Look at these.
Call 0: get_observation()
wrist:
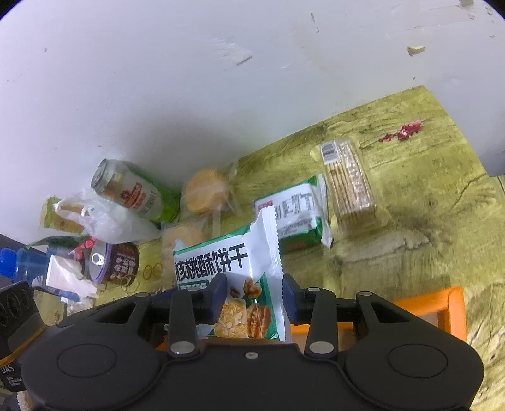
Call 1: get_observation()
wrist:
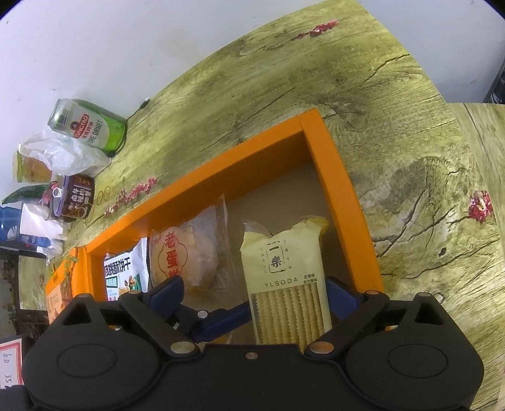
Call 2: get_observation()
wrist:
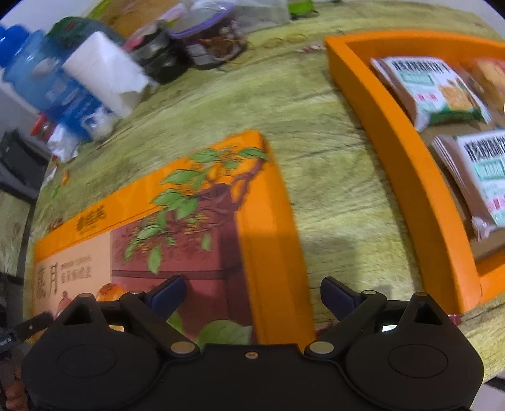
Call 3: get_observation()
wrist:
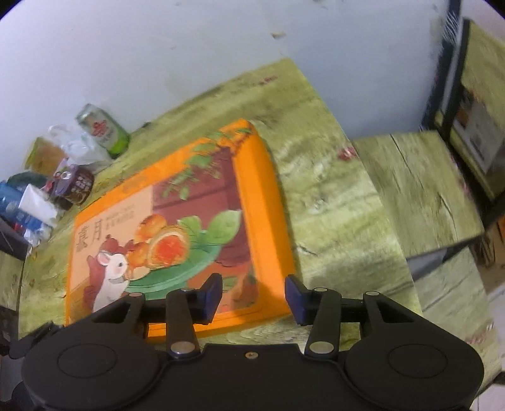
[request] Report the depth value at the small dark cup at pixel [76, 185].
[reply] 48.4 centimetres
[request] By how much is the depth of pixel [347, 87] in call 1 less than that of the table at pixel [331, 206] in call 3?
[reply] 8.0 centimetres
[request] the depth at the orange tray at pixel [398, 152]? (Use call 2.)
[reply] 12.3 centimetres
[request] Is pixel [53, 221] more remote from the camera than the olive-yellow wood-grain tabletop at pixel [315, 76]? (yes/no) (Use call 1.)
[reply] yes
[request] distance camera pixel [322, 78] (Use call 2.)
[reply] 21.6 centimetres
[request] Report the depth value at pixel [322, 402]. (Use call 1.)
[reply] 3.7 centimetres
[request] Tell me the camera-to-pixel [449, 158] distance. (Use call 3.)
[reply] 51.5 centimetres
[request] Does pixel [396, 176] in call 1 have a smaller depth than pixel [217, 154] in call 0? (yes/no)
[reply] yes
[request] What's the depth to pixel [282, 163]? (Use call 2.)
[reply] 19.7 centimetres
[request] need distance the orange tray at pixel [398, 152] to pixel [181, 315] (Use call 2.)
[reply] 16.5 centimetres
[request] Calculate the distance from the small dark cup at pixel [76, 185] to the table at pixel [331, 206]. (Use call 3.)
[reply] 59.8 centimetres
